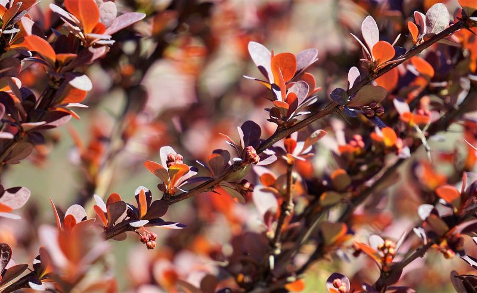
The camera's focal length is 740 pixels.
Question: depth from camera for the rosette of leaves at [286, 82]
Round it.
Answer: 40 cm

Question: Can you estimate how wide the rosette of leaves at [286, 82] actually is? Round it.
Answer: 4 cm

Question: What's the purple leaf at [370, 32]'s width? Round it.
Answer: 1 cm

Question: What's the depth of the brown branch at [322, 111] in this frame? Round it.
Answer: 37 cm

Question: How long is the leaf at [124, 21] physically? Round it.
Answer: 2 cm

